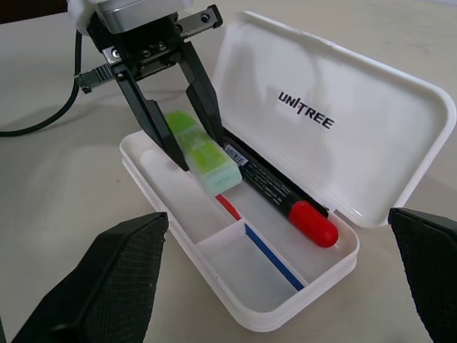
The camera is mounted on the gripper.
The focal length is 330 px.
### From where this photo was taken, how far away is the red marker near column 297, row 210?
0.219m.

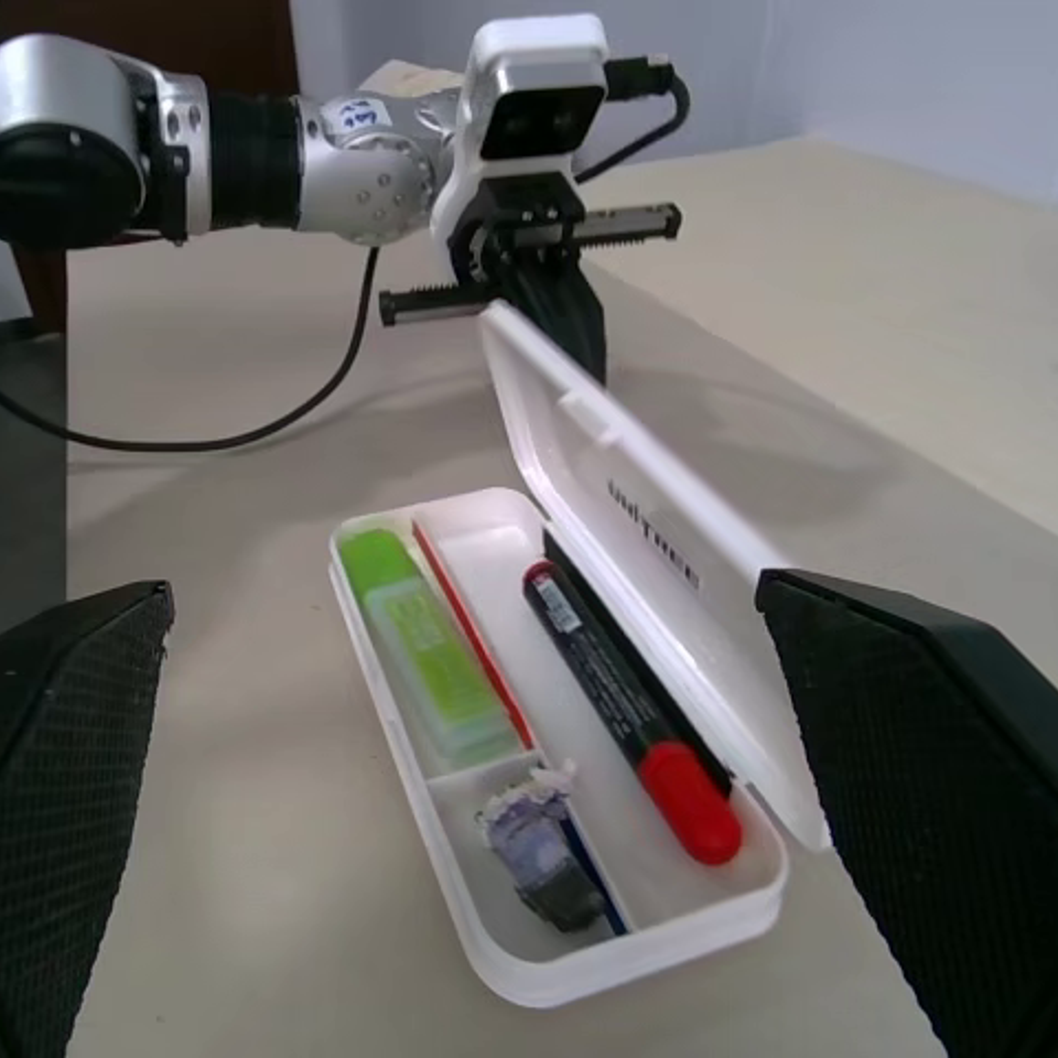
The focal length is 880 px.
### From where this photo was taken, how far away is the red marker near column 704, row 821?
0.243m.

